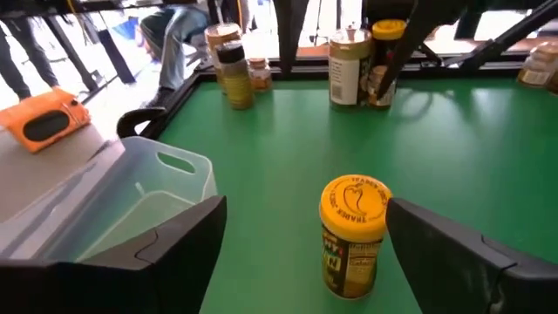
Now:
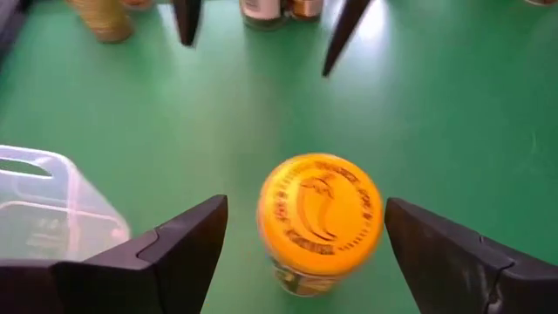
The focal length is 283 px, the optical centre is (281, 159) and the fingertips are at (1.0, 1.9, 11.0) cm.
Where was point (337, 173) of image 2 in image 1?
[365, 183]
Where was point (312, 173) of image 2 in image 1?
[349, 182]
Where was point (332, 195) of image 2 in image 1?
[361, 193]
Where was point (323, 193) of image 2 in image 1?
[356, 192]
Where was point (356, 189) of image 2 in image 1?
[377, 191]
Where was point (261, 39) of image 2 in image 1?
[342, 117]
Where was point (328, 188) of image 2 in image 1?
[358, 190]
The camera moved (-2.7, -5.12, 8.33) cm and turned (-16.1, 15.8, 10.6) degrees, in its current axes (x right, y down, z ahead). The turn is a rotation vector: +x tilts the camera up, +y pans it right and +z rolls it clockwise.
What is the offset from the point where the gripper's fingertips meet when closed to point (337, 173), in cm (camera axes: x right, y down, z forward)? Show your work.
Same point in image 1: (365, 183)
Lens distortion: small
With the camera's turn undone = (365, 183) rotated by (16.1, -15.8, -10.6) degrees = (281, 95)
Disparity in y = 95 - 173 = -78 px
Pixels from centre = 95 - 159 = -64 px
Depth = (focal length × move down - pixels from centre × move ahead) / disparity = (283 × (-5.12) - (-64) × 8.33) / (-78) = (-1448.96 - (-533.12)) / (-78) = -915.84 / (-78) = 11.7 cm
Right of the camera = (x - centre x) × depth / focal length = (337 - 281) × 11.7 / 283 = 2.3 cm
Down from the camera = (y - centre y) × depth / focal length = (173 - 159) × 11.7 / 283 = 0.6 cm
From the fingertips = (right, down, depth) - fingertips = (2.3, 0.6, 11.7) - (1.0, 1.9, 11.0) = (1.3, -1.3, 0.7) cm
Between the fingers? maybe
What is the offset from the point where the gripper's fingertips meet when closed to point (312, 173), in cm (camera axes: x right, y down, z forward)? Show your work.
Same point in image 1: (349, 182)
Lens distortion: small
With the camera's turn undone = (349, 182) rotated by (16.1, -15.8, -10.6) degrees = (266, 96)
Disparity in y = 96 - 173 = -77 px
Pixels from centre = 96 - 159 = -63 px
Depth = (focal length × move down - pixels from centre × move ahead) / disparity = (283 × (-5.12) - (-63) × 8.33) / (-77) = (-1448.96 - (-524.79)) / (-77) = -924.17 / (-77) = 12.0 cm
Right of the camera = (x - centre x) × depth / focal length = (312 - 281) × 12.0 / 283 = 1.3 cm
Down from the camera = (y - centre y) × depth / focal length = (173 - 159) × 12.0 / 283 = 0.6 cm
From the fingertips = (right, down, depth) - fingertips = (1.3, 0.6, 12.0) - (1.0, 1.9, 11.0) = (0.3, -1.3, 1.0) cm
Between the fingers? maybe
